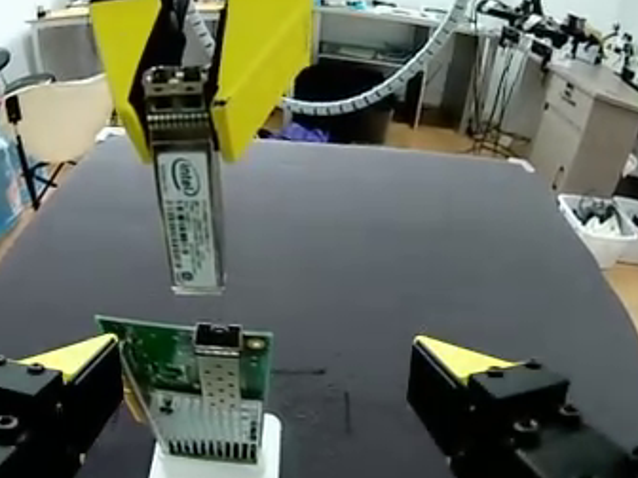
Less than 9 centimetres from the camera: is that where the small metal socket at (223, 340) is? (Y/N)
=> N
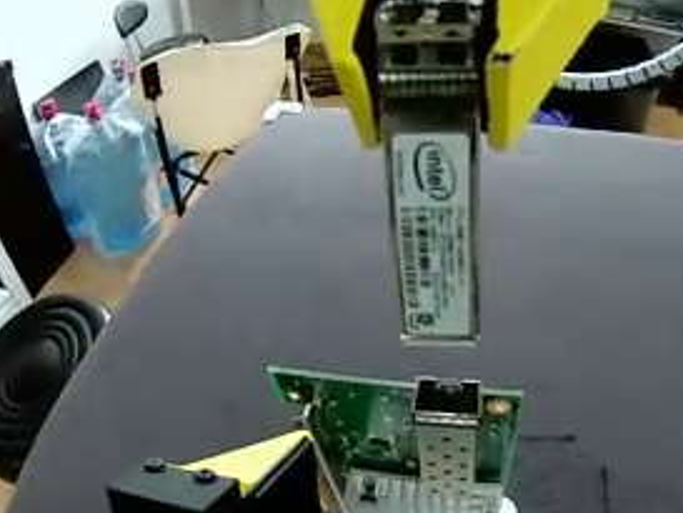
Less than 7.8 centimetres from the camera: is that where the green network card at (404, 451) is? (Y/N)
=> N
